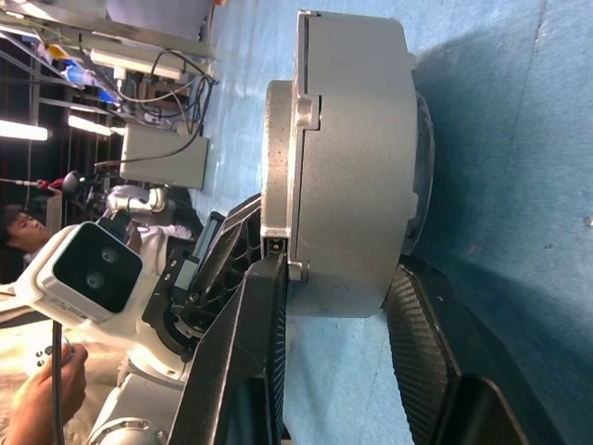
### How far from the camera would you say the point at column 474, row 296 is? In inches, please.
3.7 in.

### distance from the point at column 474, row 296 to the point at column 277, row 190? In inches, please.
2.2 in.

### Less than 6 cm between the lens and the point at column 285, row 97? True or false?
False.

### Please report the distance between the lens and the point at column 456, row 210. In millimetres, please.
101 mm.

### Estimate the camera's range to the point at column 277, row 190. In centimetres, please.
9.2 cm.

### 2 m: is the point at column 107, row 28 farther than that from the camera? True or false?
False.

